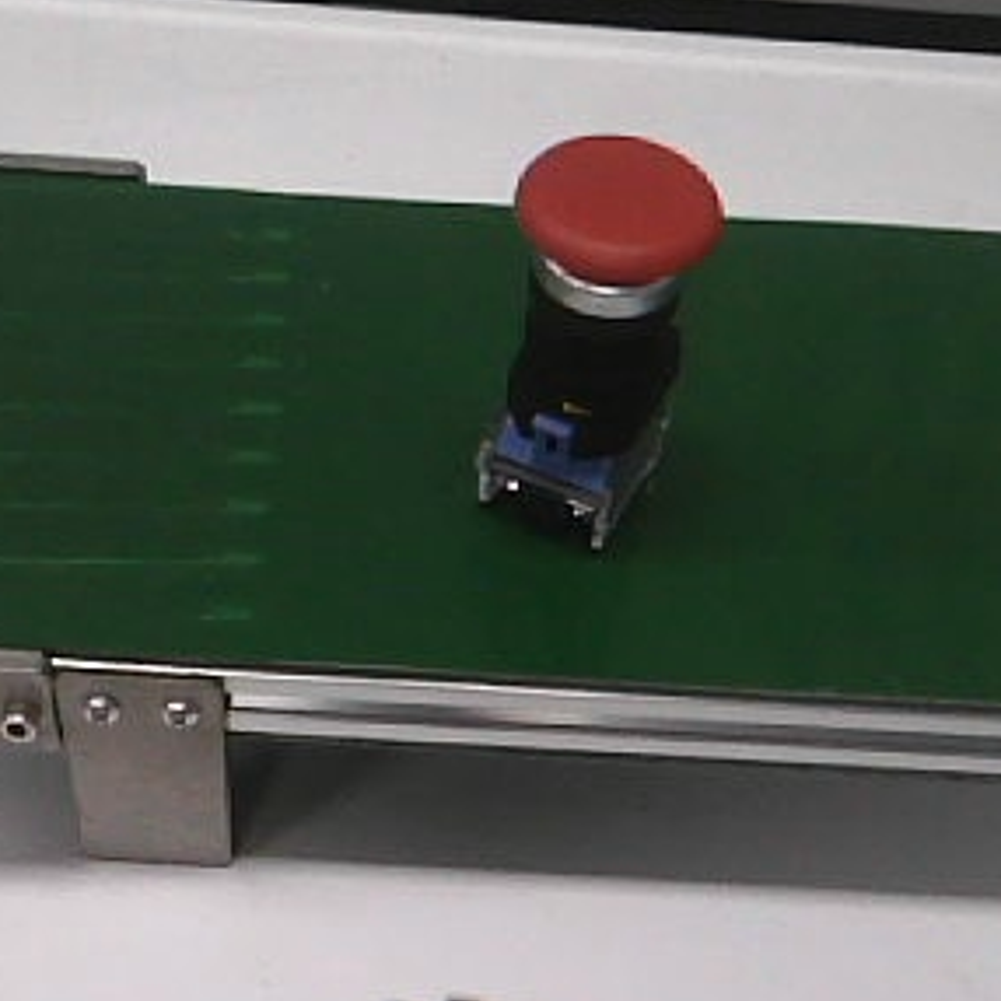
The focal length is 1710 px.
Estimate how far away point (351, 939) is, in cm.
38.3
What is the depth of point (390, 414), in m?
0.381
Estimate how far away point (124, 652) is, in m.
0.337
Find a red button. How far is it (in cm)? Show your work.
Location: (621, 211)
Edge pixels: (519, 211), (722, 211)
Size in the image = 722 - 519 = 203 px
Actual size ≈ 3.7 cm
Distance = focal length · actual size / size in the image = 1710 · 3.7 / 203 = 31.2 cm
